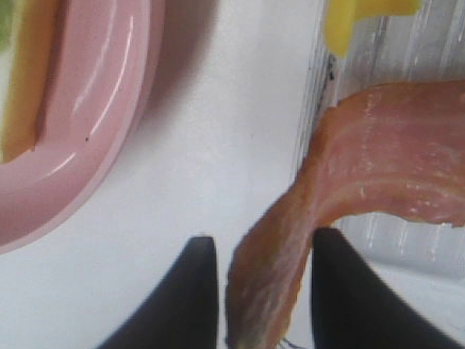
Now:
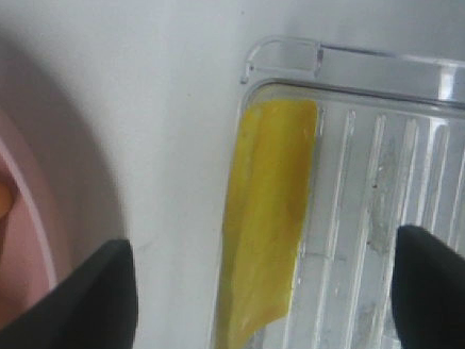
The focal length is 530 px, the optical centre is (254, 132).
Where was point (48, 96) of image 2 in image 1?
out of view
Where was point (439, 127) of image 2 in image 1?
out of view
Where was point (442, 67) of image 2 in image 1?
out of view
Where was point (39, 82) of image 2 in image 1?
out of view
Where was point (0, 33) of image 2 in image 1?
out of view
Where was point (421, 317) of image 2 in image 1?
on the gripper
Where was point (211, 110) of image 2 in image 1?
out of view
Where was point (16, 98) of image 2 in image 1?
out of view
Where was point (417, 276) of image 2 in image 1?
on the gripper
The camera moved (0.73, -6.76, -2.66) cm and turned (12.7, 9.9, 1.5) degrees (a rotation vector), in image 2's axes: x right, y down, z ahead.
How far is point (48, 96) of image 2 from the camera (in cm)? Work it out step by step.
Same point in image 1: out of view, so can't triangulate
Depth ≈ 19.4 cm
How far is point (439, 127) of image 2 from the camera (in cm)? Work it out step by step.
Same point in image 1: out of view, so can't triangulate
Depth ≈ 19.3 cm
